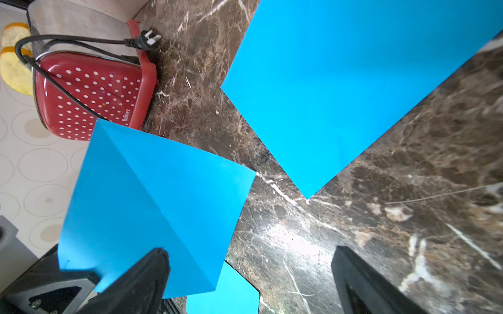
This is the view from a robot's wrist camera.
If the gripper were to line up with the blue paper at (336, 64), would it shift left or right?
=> With the gripper as reference, the blue paper at (336, 64) sits to the right.
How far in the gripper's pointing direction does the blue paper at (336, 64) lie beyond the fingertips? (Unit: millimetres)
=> Looking down the gripper's axis, the fingertips are behind the blue paper at (336, 64) by 117 mm.
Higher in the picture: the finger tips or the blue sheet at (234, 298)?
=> The finger tips are higher in the picture.
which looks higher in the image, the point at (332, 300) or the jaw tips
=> The jaw tips are higher in the image.
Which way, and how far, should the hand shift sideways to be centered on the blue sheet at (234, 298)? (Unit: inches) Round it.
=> For the fingers to line up with the blue sheet at (234, 298), the hand should shift 1 in to the left.
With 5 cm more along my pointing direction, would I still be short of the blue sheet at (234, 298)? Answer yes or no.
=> yes
